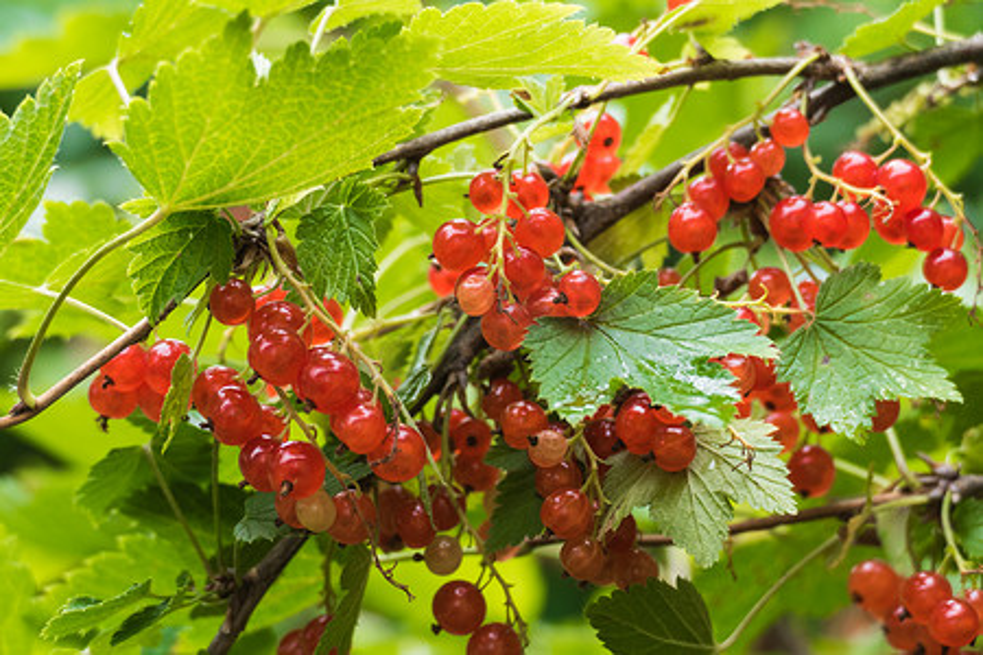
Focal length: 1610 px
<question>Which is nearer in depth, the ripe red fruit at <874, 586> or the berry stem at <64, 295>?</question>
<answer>the berry stem</answer>
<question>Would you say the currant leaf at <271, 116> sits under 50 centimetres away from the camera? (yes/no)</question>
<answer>yes</answer>
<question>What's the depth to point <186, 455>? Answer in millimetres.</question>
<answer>311 millimetres</answer>
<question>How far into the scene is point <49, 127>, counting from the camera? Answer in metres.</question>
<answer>0.236 metres</answer>
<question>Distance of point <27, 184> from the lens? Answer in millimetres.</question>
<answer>239 millimetres</answer>
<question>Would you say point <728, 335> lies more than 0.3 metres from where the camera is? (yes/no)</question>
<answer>no</answer>
